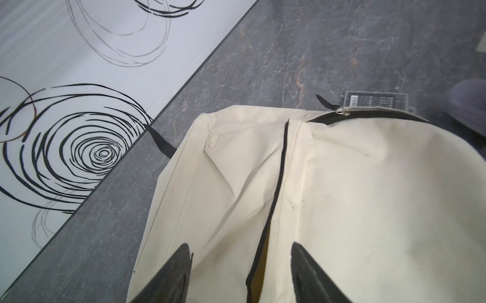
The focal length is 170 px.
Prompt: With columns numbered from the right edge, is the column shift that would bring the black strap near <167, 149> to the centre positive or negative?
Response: negative

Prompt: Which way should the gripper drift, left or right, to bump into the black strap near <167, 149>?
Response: left

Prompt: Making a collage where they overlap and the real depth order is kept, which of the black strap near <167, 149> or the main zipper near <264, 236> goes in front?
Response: the main zipper

